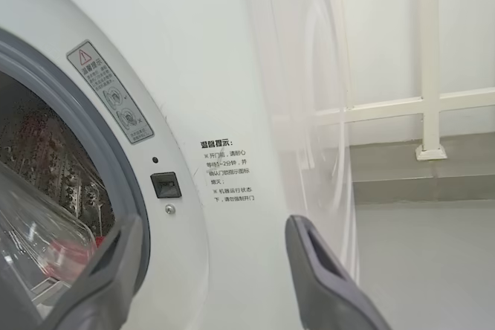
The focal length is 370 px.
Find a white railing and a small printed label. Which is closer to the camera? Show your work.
White railing: at (426, 106), depth ~ 98.7 cm
Small printed label: at (85, 58), depth ~ 25.9 cm
Compare the depths: 25.9 < 98.7
Closer to the camera: small printed label
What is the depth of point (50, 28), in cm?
25.9
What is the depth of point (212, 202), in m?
0.254
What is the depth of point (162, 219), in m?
0.304
